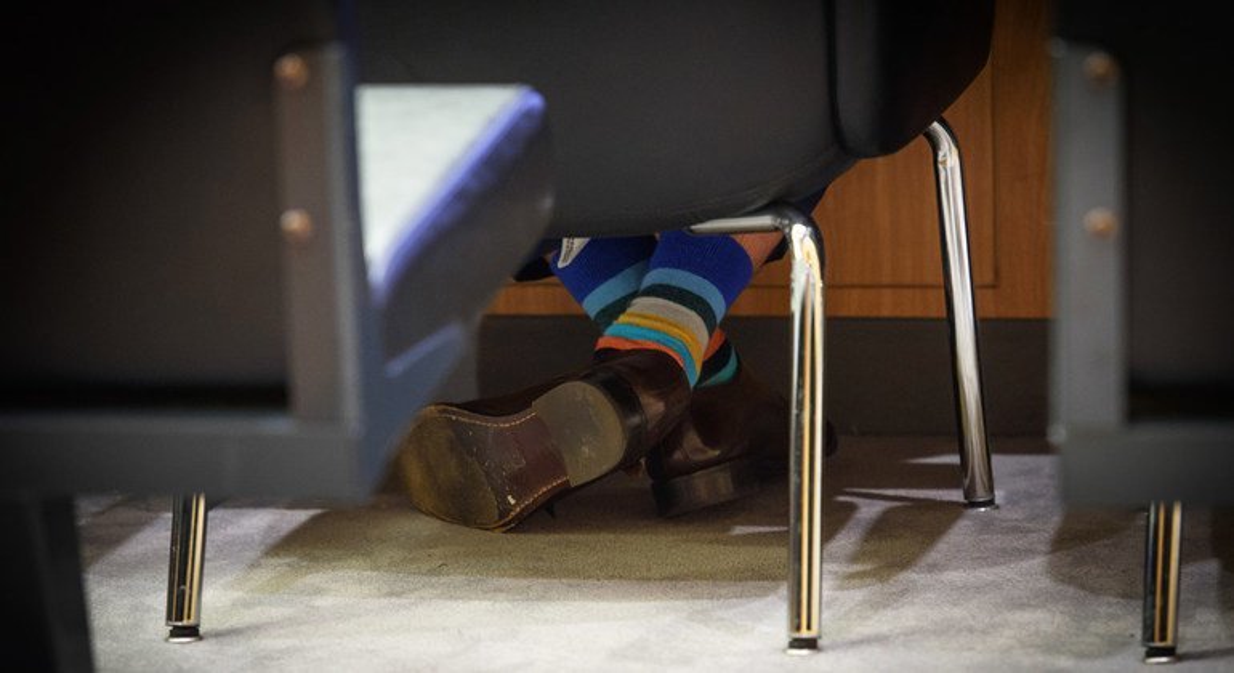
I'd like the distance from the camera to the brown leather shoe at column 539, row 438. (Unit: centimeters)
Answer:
207.4 cm
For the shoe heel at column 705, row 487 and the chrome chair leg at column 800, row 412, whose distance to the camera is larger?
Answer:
The shoe heel
